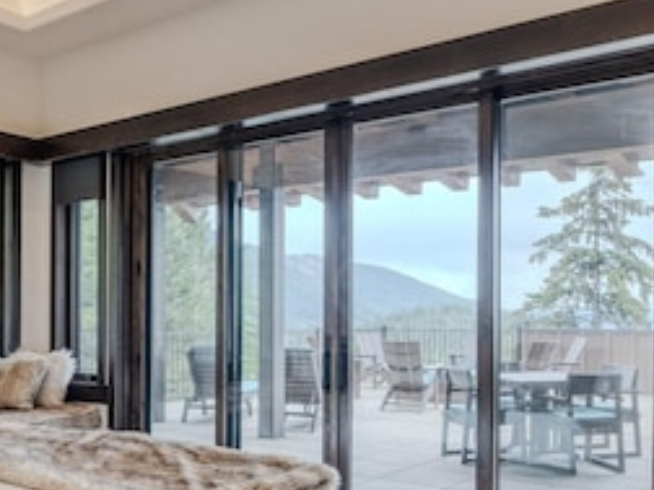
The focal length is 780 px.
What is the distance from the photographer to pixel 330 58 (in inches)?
177

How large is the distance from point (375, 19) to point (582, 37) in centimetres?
125

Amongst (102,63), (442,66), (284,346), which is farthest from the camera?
(102,63)

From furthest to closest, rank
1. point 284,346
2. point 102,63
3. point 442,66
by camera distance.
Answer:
1. point 102,63
2. point 284,346
3. point 442,66

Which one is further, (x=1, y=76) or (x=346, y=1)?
(x=1, y=76)

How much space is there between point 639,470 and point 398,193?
1.85 metres

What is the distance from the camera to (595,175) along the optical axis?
3.71 meters

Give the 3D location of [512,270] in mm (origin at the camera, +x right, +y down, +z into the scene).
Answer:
(909, 139, 3874)

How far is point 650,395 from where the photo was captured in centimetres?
346

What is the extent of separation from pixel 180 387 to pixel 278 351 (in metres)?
0.93

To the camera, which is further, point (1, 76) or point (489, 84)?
point (1, 76)

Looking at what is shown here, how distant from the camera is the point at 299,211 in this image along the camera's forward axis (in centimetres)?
471

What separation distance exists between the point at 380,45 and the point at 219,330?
2.01 metres

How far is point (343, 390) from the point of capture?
4.38 metres

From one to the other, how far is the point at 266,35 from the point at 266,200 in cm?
99

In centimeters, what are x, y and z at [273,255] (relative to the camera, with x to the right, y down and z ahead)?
(-33, 8, 480)

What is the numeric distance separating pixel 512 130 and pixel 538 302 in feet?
2.83

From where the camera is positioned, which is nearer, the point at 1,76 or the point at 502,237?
the point at 502,237

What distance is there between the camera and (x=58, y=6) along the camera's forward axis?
5.14 metres

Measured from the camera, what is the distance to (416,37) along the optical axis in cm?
418

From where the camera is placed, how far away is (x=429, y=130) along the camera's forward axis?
4267 mm

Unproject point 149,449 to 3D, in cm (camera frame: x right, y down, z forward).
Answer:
(-70, 81, 297)

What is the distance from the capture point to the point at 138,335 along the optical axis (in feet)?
17.8
